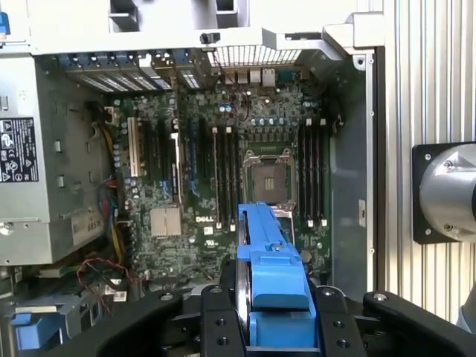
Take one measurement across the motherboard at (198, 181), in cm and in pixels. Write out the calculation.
True span ≈ 31.0 cm
Edges: (122, 188), (328, 171)
Span in pixels = √((328 − 122)² + (188 − 171)²) = 207 px
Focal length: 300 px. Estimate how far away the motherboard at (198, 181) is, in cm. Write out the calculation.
Depth = focal length × true span / span in pixels = 300 × 31.0 / 207 = 44.9 cm
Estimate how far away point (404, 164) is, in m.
0.469
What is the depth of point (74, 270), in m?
0.382
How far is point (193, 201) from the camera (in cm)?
44.9
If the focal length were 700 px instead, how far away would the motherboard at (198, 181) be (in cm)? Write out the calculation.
Depth = focal length × true span / span in pixels = 700 × 31.0 / 207 = 104.8 cm
